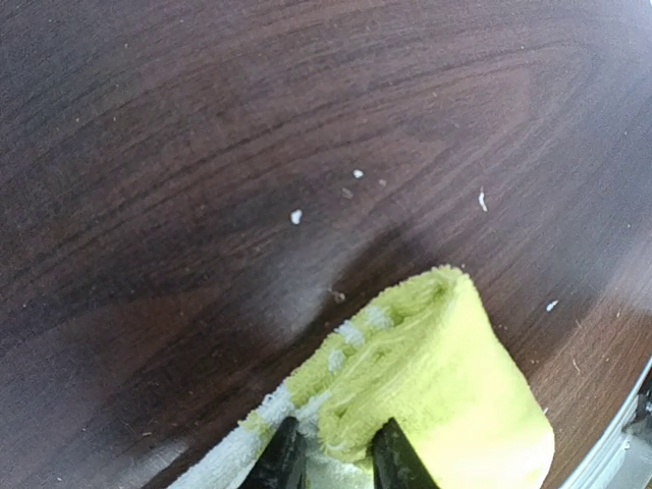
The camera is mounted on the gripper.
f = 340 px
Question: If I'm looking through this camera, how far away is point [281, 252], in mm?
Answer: 90 millimetres

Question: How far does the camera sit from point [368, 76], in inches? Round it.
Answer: 4 inches

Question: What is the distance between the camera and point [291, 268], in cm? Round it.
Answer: 9 centimetres

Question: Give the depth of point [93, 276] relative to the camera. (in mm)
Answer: 73 millimetres

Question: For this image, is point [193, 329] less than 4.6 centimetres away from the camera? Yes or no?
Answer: no

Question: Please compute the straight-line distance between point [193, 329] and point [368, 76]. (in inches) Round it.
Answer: 3 inches

